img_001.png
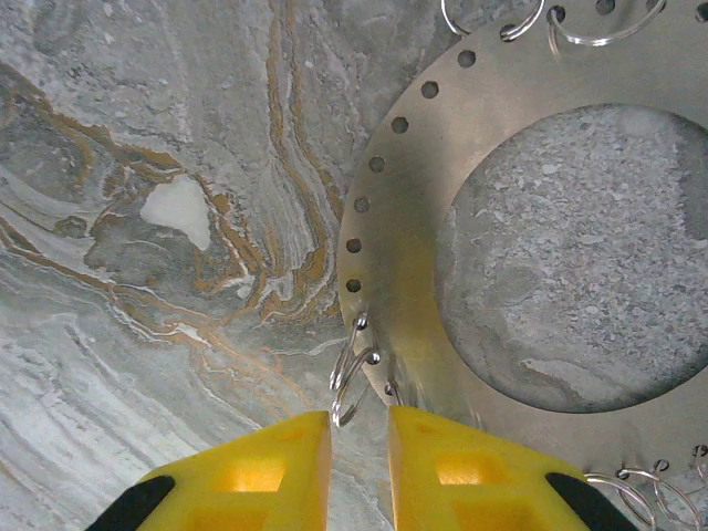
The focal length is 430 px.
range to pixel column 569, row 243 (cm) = 11.8
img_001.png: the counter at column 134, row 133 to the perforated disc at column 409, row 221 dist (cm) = 7.9
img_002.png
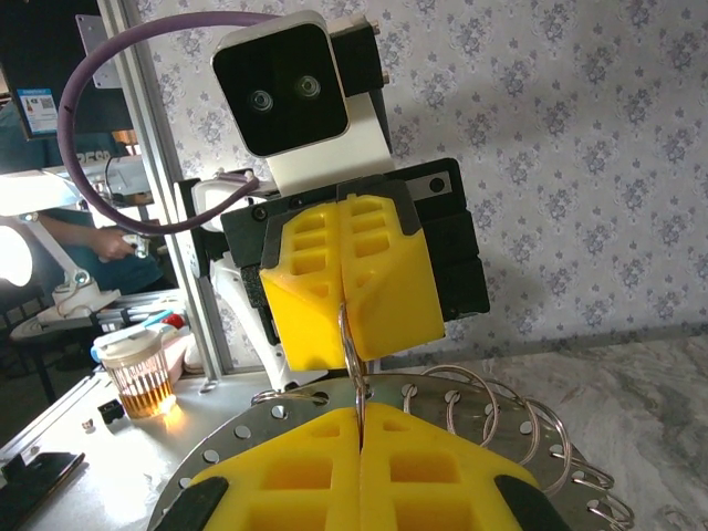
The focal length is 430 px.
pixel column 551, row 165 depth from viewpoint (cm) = 65.7
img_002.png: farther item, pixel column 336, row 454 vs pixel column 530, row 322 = pixel column 530, row 322
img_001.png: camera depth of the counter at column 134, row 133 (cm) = 11.8
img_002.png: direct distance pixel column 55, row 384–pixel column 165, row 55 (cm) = 199.1
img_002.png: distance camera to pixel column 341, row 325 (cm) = 10.3
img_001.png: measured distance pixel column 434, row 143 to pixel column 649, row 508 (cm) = 13.3
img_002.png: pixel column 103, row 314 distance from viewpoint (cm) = 116.3
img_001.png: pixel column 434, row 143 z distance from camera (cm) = 11.3
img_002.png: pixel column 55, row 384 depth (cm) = 202.7
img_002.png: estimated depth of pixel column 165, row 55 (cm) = 64.7
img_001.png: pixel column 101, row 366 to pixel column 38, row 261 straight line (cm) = 3.7
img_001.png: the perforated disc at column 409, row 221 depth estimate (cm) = 11.9
